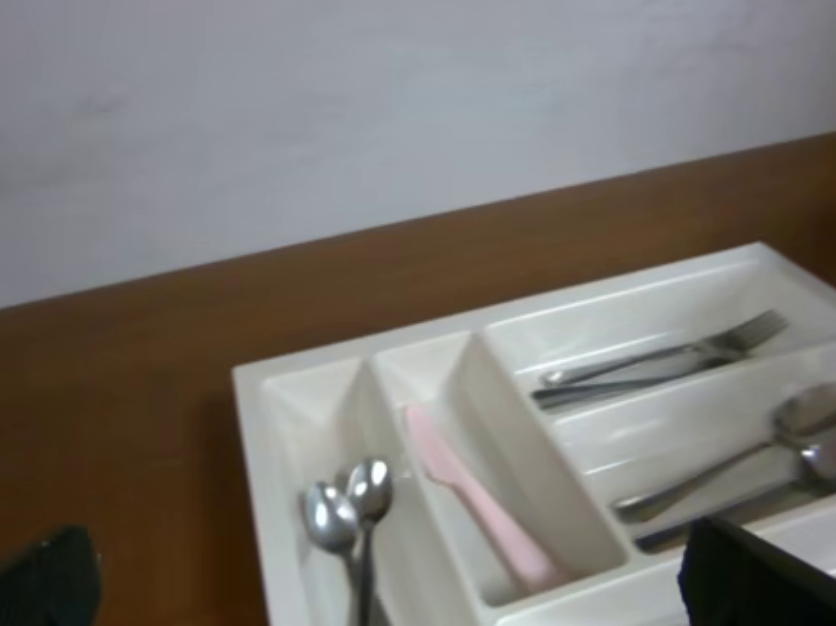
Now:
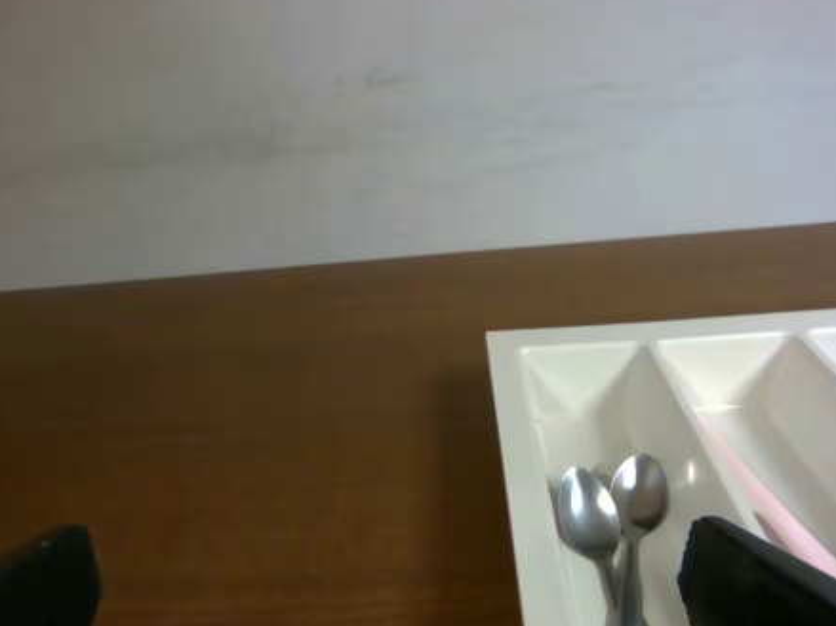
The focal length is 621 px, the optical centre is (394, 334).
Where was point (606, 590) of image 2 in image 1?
[349, 579]
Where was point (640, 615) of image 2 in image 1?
[374, 593]
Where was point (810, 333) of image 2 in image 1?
[486, 329]
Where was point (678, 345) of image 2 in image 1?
[393, 354]
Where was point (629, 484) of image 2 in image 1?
[361, 485]
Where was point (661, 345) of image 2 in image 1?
[379, 357]
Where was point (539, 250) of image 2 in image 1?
[286, 252]
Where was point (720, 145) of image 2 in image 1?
[426, 144]
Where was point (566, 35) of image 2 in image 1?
[274, 57]
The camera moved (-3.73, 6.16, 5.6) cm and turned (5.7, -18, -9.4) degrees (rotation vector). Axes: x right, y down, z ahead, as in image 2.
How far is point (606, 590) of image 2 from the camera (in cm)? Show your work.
Same point in image 1: (349, 579)
Lens distortion: small
Corrected for the turn = (349, 579) rotated by (-5.7, 18, 9.4) degrees = (501, 664)
Shift in x = 501 - 606 = -105 px
Pixels from centre = 501 - 394 = 107 px
Depth = (focal length · move right - pixels from centre · move ahead) / shift = (621 · (-3.73) - 107 · 5.6) / (-105) = (-2316.33 - 599.2) / (-105) = -2915.53 / (-105) = 27.8 cm
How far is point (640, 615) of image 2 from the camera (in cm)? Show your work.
Same point in image 1: (374, 593)
Lens distortion: small
Corrected for the turn = (374, 593) rotated by (-5.7, 18, 9.4) degrees = (525, 688)
Shift in x = 525 - 640 = -115 px
Pixels from centre = 525 - 394 = 131 px
Depth = (focal length · move right - pixels from centre · move ahead) / shift = (621 · (-3.73) - 131 · 5.6) / (-115) = (-2316.33 - 733.6) / (-115) = -3049.93 / (-115) = 26.5 cm
